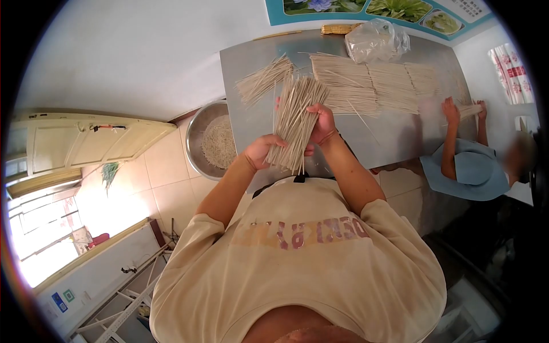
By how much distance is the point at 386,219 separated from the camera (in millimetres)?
298

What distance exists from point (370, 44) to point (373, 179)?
0.522 m

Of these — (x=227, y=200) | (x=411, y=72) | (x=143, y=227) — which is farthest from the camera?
(x=143, y=227)

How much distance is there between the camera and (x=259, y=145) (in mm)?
430

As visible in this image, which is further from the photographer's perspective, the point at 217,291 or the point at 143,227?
the point at 143,227

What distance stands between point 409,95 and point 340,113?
403 millimetres

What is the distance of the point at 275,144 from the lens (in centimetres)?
44.2

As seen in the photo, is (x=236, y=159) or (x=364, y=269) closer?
(x=364, y=269)

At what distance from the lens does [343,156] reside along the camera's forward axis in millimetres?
426

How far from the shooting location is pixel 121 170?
1633mm

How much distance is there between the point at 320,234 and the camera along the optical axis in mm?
272

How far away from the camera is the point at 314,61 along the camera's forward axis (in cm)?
64.1

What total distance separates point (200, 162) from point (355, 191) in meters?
1.443

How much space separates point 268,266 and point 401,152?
108.0cm

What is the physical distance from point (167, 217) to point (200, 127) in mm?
1073

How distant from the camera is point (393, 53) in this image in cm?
54.9

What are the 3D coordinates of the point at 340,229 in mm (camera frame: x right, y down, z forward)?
(111, 97, 274)

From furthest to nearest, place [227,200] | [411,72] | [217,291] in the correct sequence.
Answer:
[411,72] > [227,200] > [217,291]

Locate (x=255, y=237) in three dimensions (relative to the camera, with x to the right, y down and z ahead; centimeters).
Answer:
(-3.5, 11.2, 29.1)

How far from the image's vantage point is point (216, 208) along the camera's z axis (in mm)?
410

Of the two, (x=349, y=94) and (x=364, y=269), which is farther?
(x=349, y=94)

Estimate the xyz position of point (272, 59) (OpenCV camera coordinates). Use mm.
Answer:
(-15, -498, 659)

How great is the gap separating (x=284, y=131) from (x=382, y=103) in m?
0.526
